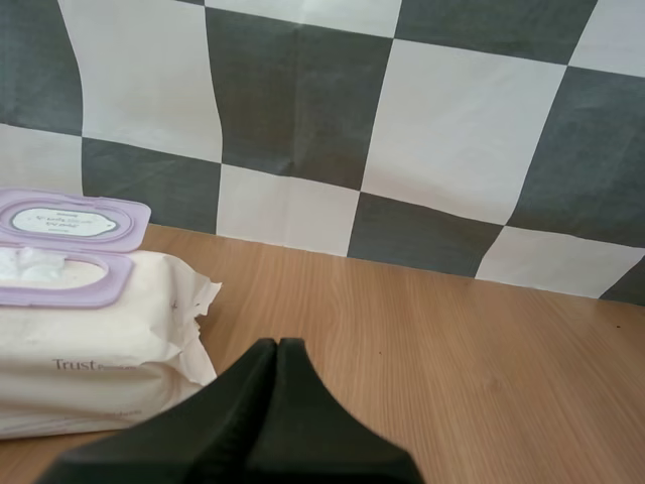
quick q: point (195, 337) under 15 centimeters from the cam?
No

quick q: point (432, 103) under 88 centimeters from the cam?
Yes

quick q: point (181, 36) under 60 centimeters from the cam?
Yes

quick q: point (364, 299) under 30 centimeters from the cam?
No

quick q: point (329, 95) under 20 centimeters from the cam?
No

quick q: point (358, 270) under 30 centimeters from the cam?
No

